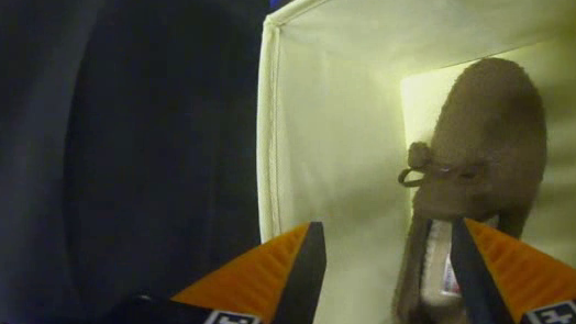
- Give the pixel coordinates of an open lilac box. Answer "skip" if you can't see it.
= skip
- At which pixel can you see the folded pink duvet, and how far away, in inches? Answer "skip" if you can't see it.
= skip
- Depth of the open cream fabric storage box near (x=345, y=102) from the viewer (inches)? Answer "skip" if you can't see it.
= 10.4
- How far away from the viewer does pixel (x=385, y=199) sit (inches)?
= 11.4
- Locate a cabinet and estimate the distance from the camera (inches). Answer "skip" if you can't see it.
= skip
